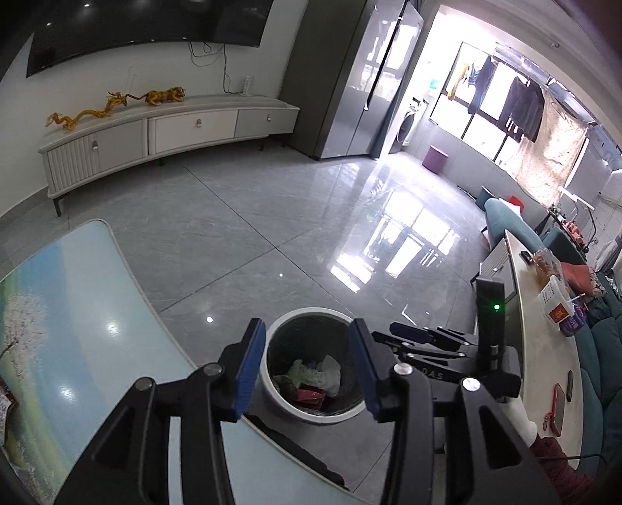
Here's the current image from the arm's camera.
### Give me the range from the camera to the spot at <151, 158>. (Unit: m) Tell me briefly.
Approximately 1.05 m.

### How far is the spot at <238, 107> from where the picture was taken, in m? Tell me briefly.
The spot at <238, 107> sits about 1.26 m away.

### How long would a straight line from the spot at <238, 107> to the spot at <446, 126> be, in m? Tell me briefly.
3.24 m

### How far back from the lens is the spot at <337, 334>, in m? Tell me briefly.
I'd estimate 0.53 m.

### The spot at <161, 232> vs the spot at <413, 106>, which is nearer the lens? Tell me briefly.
That would be the spot at <161, 232>.

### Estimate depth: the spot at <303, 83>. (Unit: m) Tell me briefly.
1.52 m, roughly.

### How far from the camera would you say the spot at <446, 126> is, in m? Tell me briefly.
Roughly 2.83 m.

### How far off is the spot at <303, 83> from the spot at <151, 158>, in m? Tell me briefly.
I'd say 1.29 m.

